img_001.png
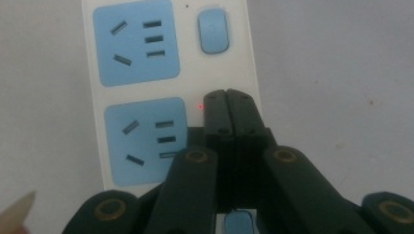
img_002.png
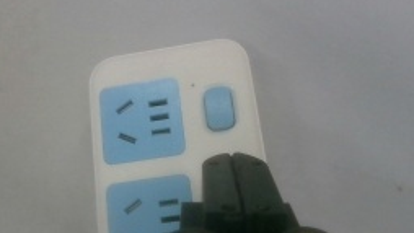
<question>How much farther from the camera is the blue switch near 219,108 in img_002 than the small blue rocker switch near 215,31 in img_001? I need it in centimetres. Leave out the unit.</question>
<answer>3.3</answer>
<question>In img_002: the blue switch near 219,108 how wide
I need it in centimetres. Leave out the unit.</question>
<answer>1.2</answer>
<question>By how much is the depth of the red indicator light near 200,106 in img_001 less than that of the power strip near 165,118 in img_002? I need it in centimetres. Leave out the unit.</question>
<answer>3.5</answer>
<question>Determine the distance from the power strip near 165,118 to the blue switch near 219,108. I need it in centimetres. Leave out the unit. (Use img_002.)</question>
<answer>2.2</answer>
